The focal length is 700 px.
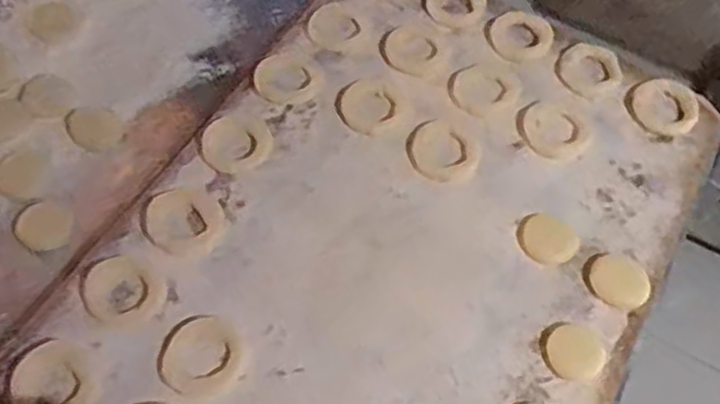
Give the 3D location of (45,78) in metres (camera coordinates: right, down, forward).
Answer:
(-0.298, -0.117, 0.658)

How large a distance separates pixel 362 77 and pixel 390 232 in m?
0.171

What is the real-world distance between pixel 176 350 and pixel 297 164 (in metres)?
0.195

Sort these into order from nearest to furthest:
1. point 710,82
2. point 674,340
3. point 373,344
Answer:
point 373,344 → point 674,340 → point 710,82

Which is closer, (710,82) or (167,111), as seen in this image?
(167,111)

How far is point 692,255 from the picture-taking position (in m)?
1.604

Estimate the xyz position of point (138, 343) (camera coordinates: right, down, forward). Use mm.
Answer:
(-171, 109, 536)

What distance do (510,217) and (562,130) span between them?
4.53 inches

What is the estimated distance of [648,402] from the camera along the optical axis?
151.1 centimetres

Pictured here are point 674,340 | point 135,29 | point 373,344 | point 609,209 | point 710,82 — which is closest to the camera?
point 373,344

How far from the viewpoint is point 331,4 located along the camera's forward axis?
28.36 inches

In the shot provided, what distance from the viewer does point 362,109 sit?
65.5 cm

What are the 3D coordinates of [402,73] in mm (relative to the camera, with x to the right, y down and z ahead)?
(42, -127, 686)

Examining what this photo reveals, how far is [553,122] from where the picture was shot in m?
0.670

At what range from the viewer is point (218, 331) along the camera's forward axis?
1.788 ft

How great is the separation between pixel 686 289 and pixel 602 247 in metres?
1.139

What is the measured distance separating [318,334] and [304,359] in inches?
0.91

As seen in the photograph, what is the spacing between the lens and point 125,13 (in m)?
0.712

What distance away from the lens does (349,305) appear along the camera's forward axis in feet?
1.858

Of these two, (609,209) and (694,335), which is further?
(694,335)

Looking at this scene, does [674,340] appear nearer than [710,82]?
Yes

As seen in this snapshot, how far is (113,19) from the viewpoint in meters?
0.703

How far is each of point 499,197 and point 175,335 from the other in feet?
0.989
